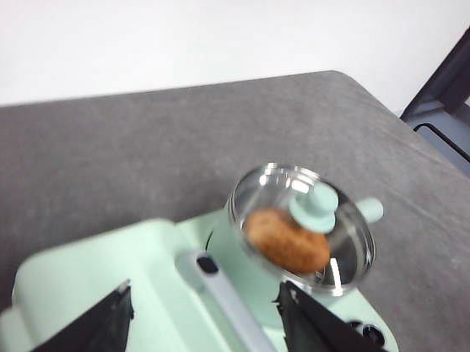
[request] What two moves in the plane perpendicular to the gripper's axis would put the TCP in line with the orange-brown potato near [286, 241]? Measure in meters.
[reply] right by 0.079 m, down by 0.098 m
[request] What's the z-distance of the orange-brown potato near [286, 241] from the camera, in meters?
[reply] 0.381 m
